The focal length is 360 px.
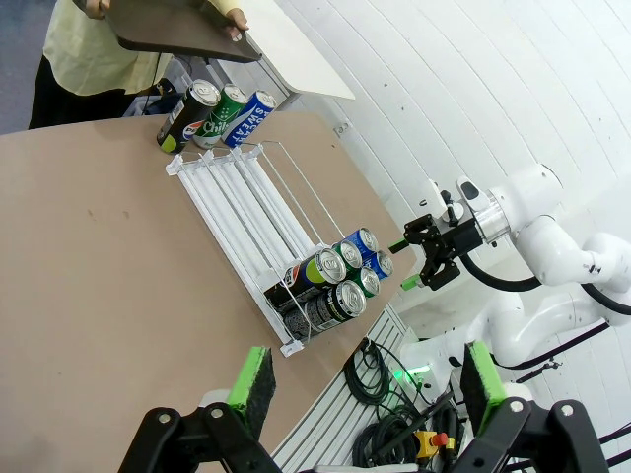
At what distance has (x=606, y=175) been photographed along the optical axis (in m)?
1.460

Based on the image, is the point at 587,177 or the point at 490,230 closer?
the point at 490,230

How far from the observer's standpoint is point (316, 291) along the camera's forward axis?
1.695 ft

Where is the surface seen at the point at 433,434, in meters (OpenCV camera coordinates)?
(0.334, 0.543, 0.870)

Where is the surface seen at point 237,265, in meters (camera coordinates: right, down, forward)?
(-0.126, 0.039, 0.569)

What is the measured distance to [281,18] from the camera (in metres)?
1.528

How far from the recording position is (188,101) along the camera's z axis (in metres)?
0.513

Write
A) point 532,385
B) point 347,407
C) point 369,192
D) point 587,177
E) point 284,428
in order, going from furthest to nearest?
point 532,385 > point 587,177 > point 369,192 > point 347,407 > point 284,428

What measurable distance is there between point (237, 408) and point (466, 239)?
0.543 metres

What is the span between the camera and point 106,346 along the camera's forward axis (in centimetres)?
36.7

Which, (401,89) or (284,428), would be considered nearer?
(284,428)

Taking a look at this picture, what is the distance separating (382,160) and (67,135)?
187.1 centimetres

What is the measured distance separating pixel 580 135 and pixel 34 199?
2.193 m

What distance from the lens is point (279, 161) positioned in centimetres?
82.5

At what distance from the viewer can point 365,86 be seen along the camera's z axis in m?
2.028

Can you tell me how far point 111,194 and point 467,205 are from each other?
1.851ft

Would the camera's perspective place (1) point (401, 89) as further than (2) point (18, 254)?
Yes

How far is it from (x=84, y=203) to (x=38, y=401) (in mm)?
273

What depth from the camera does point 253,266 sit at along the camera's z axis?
597 mm

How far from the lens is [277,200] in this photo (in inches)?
28.84

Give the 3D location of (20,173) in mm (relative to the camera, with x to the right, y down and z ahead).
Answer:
(-400, -92, 361)

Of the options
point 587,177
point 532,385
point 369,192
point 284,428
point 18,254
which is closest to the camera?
point 18,254

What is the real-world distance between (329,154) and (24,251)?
854mm
